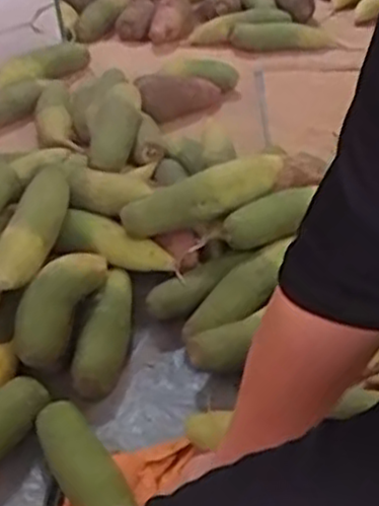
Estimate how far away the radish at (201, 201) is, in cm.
95.5
